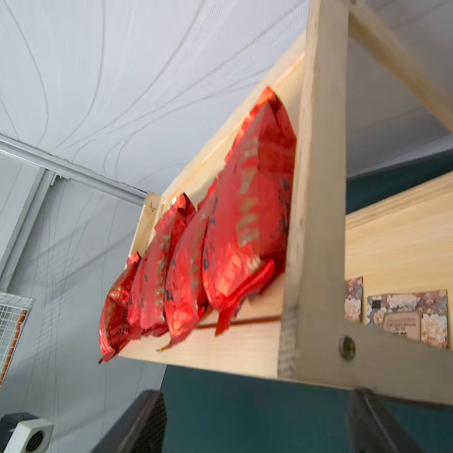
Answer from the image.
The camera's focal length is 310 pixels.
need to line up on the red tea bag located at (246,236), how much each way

The lateral and vertical move bringing the gripper in line with the red tea bag located at (246,236) is 0.001 metres to the left and 0.035 metres up.

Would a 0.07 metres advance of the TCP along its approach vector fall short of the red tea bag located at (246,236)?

Nope

